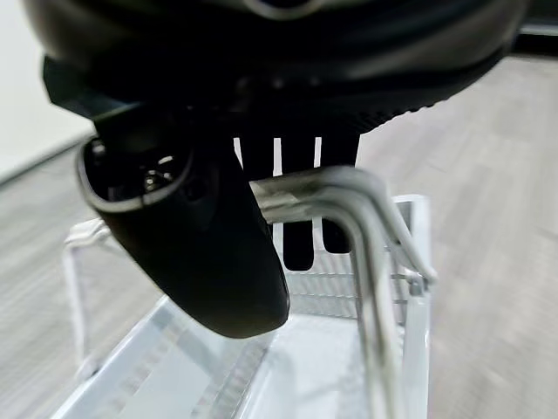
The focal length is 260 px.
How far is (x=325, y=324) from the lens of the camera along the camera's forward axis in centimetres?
31.3

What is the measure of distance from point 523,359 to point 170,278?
2.523 ft

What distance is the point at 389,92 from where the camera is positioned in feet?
0.172

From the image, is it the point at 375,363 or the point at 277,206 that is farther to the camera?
the point at 375,363

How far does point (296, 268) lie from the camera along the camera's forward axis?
131 millimetres

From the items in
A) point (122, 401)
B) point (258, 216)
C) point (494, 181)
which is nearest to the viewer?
point (258, 216)

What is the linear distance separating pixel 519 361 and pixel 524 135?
961 mm

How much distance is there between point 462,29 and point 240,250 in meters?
0.060

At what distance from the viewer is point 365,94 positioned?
5.2cm

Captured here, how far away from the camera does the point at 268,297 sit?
7.5 cm

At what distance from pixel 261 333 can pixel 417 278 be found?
0.177 m

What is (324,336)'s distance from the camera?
0.995ft

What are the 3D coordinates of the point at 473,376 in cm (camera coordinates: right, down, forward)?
(40.3, 32.3, 53.4)

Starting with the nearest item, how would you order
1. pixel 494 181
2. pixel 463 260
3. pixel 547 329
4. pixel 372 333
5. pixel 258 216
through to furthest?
pixel 258 216 < pixel 372 333 < pixel 547 329 < pixel 463 260 < pixel 494 181

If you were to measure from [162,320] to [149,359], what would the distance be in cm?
3.6

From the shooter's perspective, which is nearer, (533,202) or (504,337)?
(504,337)

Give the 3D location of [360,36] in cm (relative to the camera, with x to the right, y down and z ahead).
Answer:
(1.4, -2.9, 4.3)

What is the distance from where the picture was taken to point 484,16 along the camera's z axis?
0.044 m

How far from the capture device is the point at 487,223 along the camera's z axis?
0.794m

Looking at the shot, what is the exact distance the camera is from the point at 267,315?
0.258ft

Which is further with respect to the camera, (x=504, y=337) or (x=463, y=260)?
(x=463, y=260)

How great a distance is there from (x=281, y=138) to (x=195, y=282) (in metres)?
0.056

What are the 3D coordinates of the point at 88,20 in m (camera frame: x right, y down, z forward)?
(-0.029, -0.030, 0.040)
